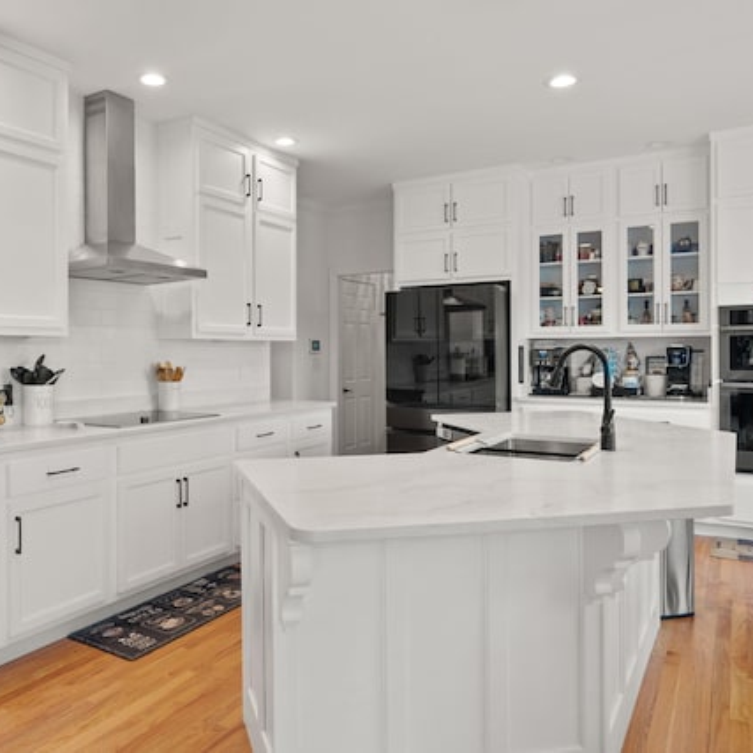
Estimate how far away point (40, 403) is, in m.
3.119
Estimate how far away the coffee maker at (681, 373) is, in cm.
483.2
